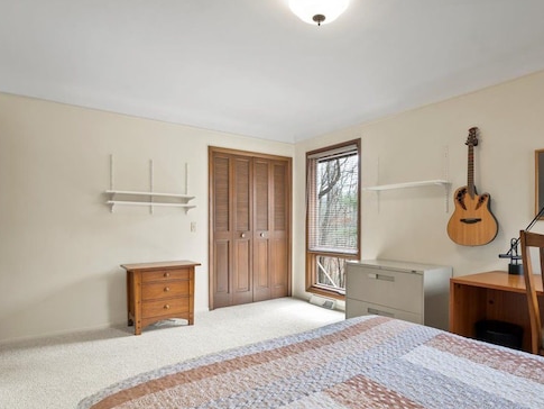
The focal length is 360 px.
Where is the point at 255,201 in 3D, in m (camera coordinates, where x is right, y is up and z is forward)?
(-0.22, 0.03, 4.89)

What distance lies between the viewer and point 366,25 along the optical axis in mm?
2388

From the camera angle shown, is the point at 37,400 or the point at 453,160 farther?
the point at 453,160

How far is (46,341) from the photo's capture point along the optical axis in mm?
3436

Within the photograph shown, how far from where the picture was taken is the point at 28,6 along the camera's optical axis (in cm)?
234

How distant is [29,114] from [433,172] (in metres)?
3.91

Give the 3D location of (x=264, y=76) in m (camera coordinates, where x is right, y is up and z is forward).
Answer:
(-0.06, 1.15, 3.29)

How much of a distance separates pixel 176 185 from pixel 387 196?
246 cm

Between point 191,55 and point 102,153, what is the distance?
1.66 meters

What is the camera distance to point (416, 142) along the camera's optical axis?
11.7ft

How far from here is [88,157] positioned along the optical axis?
384 cm

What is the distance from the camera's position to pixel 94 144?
12.7 ft

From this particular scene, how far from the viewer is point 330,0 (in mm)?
1994

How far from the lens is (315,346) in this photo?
4.47 ft

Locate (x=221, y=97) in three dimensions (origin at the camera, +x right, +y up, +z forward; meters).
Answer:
(-0.52, 1.13, 3.84)

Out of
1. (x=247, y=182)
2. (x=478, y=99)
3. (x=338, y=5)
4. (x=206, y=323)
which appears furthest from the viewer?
(x=247, y=182)

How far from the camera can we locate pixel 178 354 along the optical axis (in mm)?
3042

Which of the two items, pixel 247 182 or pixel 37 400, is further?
pixel 247 182

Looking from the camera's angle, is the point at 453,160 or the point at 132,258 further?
the point at 132,258

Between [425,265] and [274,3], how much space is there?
8.22ft

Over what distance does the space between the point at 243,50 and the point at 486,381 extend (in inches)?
102

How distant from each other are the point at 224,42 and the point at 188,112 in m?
1.80

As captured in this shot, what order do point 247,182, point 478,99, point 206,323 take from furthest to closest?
point 247,182 > point 206,323 > point 478,99
